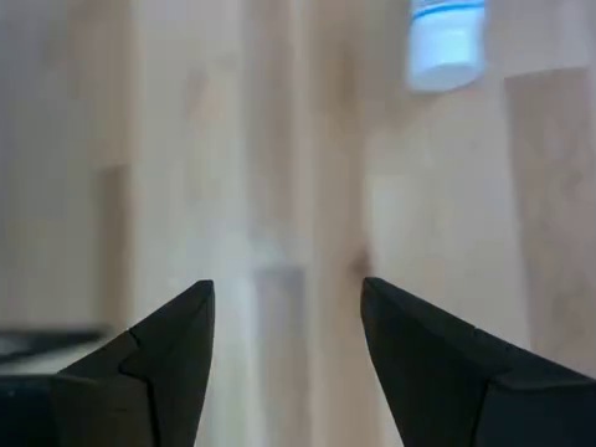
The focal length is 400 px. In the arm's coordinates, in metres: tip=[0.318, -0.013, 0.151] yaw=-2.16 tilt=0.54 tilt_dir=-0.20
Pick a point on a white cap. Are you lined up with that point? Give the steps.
White cap: at (446, 37)
Going straight down, the gripper lands at: (321, 292)
Offset right in the image ~ 0.076 m
Offset up in the image ~ 0.141 m
Image right, in the arm's axes = (cos(yaw), sin(yaw)) = (cos(-2.16), sin(-2.16)) = (-0.556, -0.831)
Image up, in the arm's axes = (-sin(yaw), cos(yaw)) = (0.831, -0.556)
Move = offset right * image right + offset up * image up = 0.076 * (-0.556, -0.831) + 0.141 * (0.831, -0.556) = (0.075, -0.142) m
New position = tip + move = (0.318, -0.013) + (0.075, -0.142) = (0.393, -0.155) m
Length of the move = sqrt(0.075**2 + (-0.142)**2) = 0.161 m
Lined up (within 0.02 m)? 0.161 >= 0.02, so no
